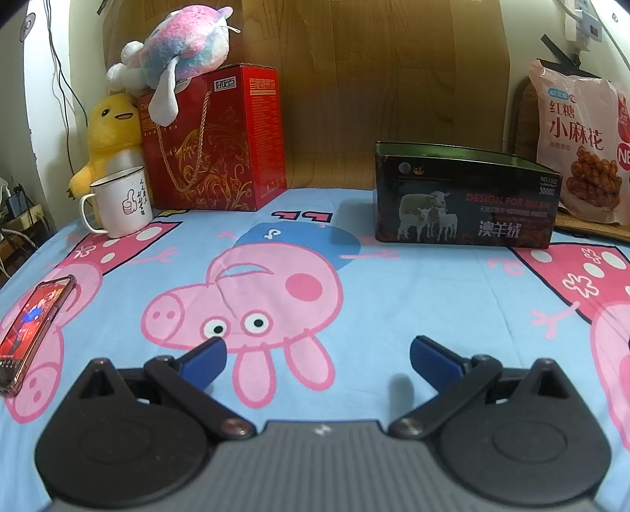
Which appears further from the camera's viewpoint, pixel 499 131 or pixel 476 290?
pixel 499 131

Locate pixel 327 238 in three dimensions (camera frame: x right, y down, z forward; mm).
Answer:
(5, -32, 292)

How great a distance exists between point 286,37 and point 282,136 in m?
0.17

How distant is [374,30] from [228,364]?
1.497 ft

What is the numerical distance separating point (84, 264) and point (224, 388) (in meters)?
0.30

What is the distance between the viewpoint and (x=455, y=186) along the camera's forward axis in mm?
242

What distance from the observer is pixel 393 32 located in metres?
0.31

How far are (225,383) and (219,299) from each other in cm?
8.2

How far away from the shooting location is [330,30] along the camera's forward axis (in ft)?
1.08

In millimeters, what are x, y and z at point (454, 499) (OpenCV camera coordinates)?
(24, 41, 37)

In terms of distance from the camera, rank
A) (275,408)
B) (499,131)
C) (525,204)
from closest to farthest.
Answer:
(275,408)
(525,204)
(499,131)

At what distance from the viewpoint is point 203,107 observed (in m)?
0.32

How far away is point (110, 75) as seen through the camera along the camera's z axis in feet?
0.97

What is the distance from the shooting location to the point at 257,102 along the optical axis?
329 millimetres

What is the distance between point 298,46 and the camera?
1.166 feet

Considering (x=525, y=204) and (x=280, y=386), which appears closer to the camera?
(x=280, y=386)

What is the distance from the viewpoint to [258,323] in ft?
0.64

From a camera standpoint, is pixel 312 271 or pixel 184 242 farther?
pixel 184 242

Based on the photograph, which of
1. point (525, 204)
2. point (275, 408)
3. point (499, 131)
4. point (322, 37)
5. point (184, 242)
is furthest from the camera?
point (499, 131)

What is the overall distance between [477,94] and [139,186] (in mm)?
516

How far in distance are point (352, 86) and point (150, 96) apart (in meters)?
0.31

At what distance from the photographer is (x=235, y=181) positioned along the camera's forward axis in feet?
1.21

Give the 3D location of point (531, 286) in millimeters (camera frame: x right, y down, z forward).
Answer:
(178, 13, 204)
